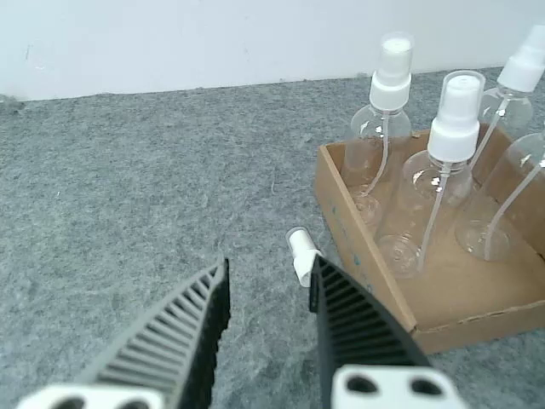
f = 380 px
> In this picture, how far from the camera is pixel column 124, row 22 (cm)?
Somewhere near 46.2 centimeters.
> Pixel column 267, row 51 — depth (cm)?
About 51.2 centimeters.
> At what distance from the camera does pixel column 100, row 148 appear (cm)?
Roughly 42.3 centimeters from the viewpoint.
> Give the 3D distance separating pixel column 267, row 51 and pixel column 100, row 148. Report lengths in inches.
About 9.8 inches apart.
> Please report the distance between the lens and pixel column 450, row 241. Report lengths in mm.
Close to 333 millimeters.
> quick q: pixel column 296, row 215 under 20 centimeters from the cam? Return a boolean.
false
